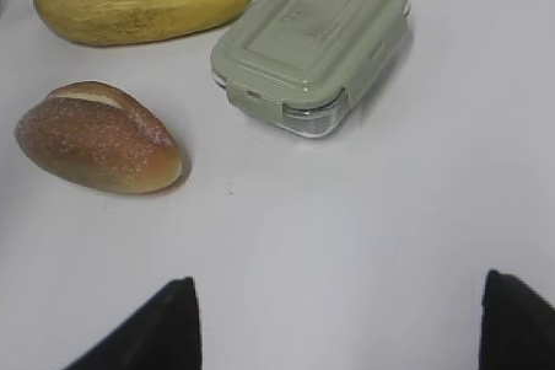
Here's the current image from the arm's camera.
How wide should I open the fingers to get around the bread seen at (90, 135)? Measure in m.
about 0.065 m

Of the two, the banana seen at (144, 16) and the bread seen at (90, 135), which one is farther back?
the banana

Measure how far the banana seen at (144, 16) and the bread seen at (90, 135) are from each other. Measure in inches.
about 5.8 in

